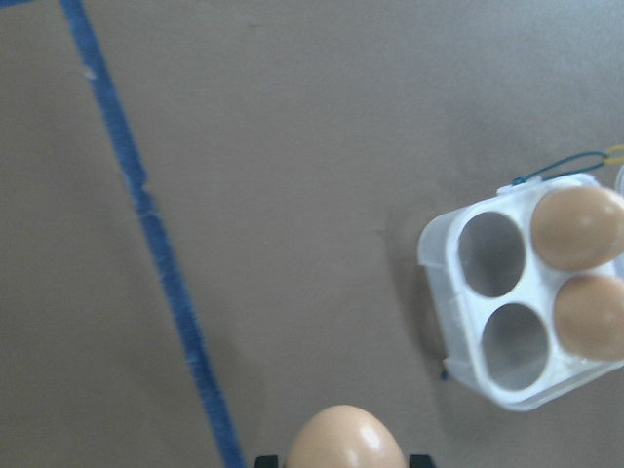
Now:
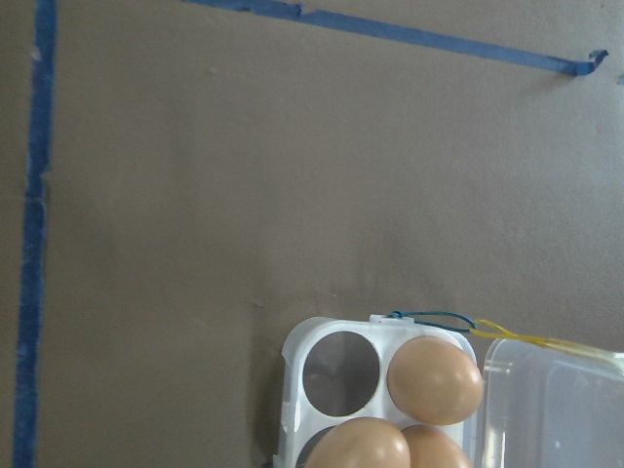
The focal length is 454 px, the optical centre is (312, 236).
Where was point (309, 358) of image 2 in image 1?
[458, 249]
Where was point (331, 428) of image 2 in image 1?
[502, 308]
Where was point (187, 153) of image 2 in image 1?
[260, 113]
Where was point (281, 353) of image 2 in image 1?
[418, 263]
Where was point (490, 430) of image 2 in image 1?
out of view
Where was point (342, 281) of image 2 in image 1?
[446, 176]
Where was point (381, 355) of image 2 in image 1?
[520, 223]
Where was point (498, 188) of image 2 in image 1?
[549, 30]
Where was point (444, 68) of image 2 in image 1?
out of view
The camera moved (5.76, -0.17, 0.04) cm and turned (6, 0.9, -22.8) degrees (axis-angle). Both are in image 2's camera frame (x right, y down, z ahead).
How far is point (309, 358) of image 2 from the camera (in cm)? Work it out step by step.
Same point in image 1: (458, 249)
Lens distortion: small
Without the rotation = (458, 249) rotated by (-6, -0.9, 22.8) degrees = (426, 350)
Shift in x = 426 - 309 = 117 px
Pixels from centre = 426 - 312 = 114 px
Depth = (focal length * move right - pixels from centre * move ahead) / shift = (454 * 5.76 - 114 * 0.04) / 117 = (2615.04 - 4.56) / 117 = 2610.48 / 117 = 22.3 cm
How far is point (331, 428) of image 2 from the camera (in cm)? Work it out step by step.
Same point in image 1: (502, 308)
Lens distortion: small
Without the rotation = (502, 308) rotated by (-6, -0.9, 22.8) degrees = (446, 425)
Shift in x = 446 - 331 = 115 px
Pixels from centre = 446 - 312 = 134 px
Depth = (focal length * move right - pixels from centre * move ahead) / shift = (454 * 5.76 - 134 * 0.04) / 115 = (2615.04 - 5.36) / 115 = 2609.68 / 115 = 22.7 cm
